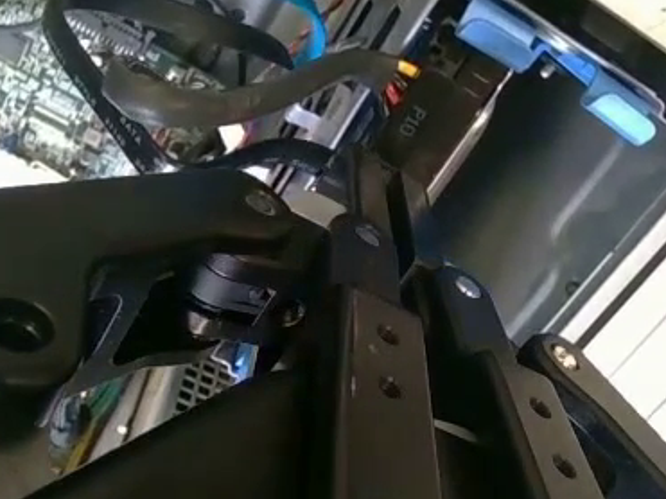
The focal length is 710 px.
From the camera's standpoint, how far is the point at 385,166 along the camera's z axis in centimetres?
16.0

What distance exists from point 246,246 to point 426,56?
0.238 feet

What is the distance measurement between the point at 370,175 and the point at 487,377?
2.41 inches

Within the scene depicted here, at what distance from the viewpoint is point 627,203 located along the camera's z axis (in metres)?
0.173

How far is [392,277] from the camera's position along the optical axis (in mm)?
114

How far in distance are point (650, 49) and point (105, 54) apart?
21.1 centimetres

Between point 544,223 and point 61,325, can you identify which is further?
point 544,223

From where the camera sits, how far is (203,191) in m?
0.108

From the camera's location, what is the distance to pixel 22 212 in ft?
0.283

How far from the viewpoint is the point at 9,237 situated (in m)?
0.082

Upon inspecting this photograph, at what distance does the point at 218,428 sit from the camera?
79 millimetres

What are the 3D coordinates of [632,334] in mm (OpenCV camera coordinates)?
(160, 45, 377)

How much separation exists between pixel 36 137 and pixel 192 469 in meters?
0.263

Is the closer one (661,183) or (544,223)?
(661,183)

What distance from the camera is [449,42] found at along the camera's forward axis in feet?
0.501

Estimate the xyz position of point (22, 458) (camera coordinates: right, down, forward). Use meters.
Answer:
(-0.031, 0.021, 0.071)

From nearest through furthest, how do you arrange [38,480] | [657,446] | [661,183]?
[38,480] < [657,446] < [661,183]
